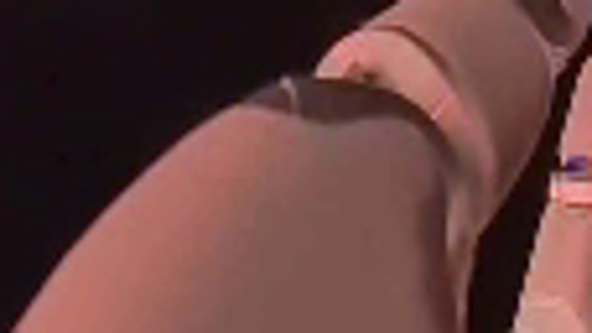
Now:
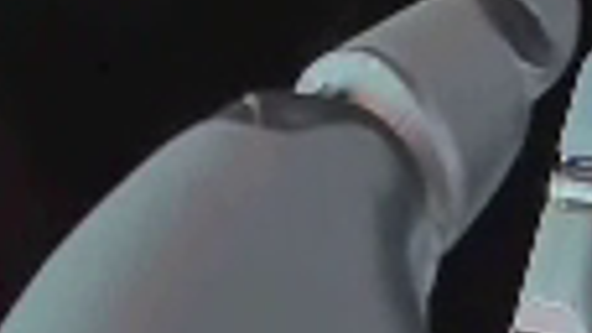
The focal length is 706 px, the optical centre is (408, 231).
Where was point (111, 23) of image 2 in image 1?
[52, 115]
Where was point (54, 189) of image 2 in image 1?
out of view
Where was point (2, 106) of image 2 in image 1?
out of view
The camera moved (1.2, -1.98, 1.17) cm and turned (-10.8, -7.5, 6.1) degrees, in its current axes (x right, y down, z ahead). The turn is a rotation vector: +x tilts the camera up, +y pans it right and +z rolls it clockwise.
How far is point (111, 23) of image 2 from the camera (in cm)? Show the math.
In image 1: (52, 115)
Lens distortion: too large to triangulate
Depth by eye ~ 70.3 cm
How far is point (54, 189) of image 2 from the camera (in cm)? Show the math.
In image 1: out of view, so can't triangulate
Depth by eye ~ 70.8 cm
